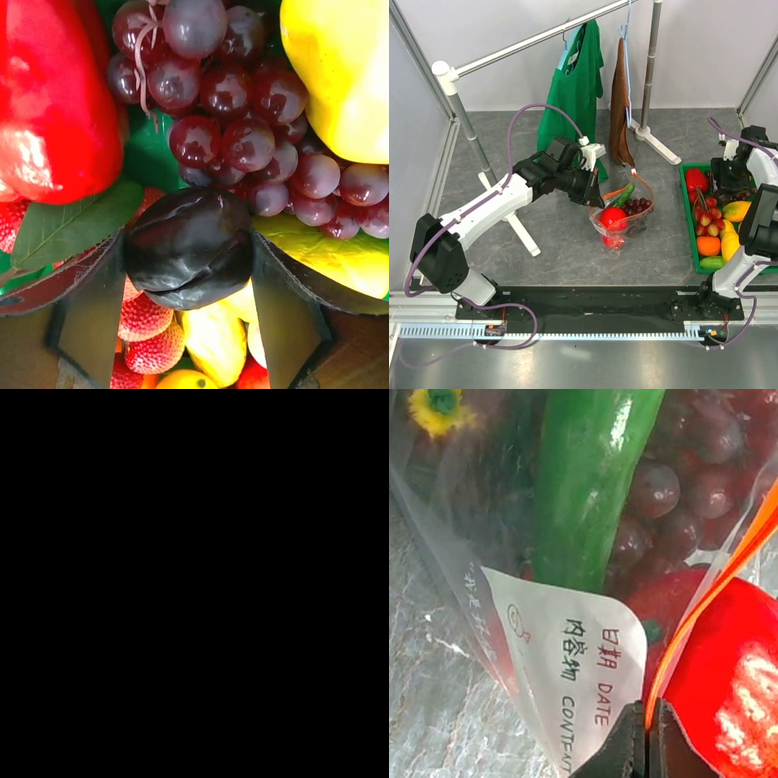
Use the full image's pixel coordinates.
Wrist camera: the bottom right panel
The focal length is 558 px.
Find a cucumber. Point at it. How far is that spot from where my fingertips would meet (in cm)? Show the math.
Where the fingertips would meet: pixel (647, 713), depth ~ 14.9 cm
Cucumber: pixel (604, 432), depth ~ 15.5 cm
Forward = object depth - fingertip depth = 15.5 - 14.9 = 0.6 cm
Right of the fingertips ~ -1.2 cm
Down from the fingertips ~ -7.8 cm
Distance = sqrt(forward**2 + right**2 + down**2) = sqrt(0.6**2 + (-1.2)**2 + (-7.8)**2) = 7.9 cm
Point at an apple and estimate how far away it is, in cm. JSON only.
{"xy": [744, 685], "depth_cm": 16.9}
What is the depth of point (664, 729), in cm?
12.4
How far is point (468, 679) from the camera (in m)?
0.30
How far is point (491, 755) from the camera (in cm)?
31.5
